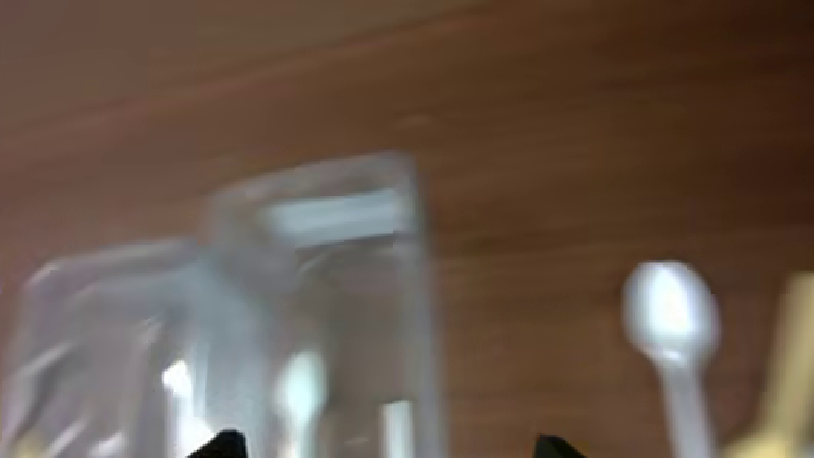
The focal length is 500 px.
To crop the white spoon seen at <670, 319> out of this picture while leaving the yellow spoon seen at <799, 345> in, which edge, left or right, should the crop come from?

left

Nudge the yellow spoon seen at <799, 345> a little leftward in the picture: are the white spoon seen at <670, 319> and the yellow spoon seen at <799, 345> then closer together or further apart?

closer together

